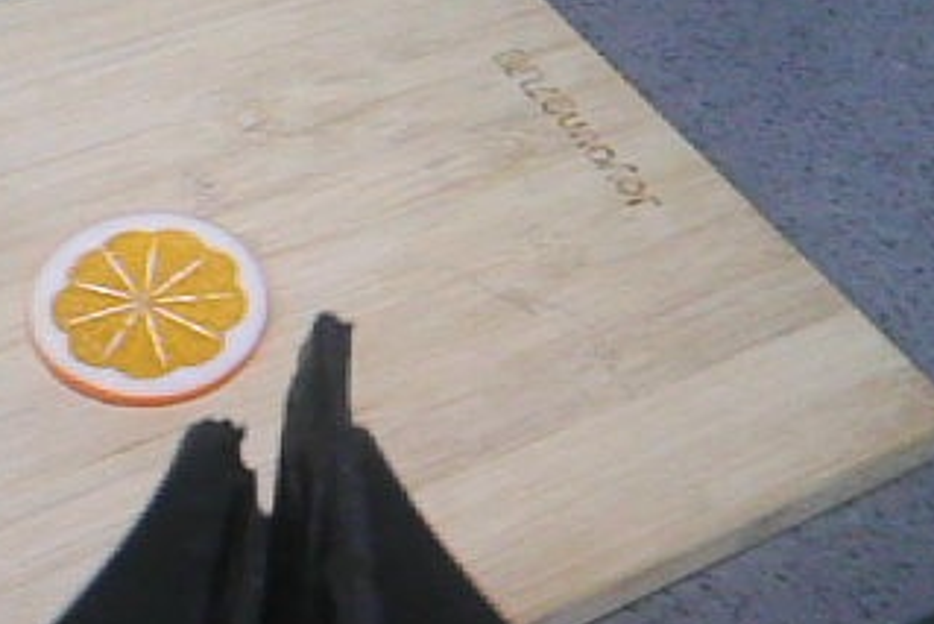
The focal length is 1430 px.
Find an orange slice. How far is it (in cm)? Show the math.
Location: (150, 297)
Opposite edges: (30, 309), (264, 309)
Span in the image = 264 − 30 = 234 px
Physical span ≈ 5.6 cm
Depth = focal length × physical span ÷ span in the image = 1430 × 5.6 ÷ 234 = 34.2 cm
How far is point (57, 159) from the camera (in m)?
0.383
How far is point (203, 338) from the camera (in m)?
0.337
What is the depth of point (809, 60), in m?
0.437
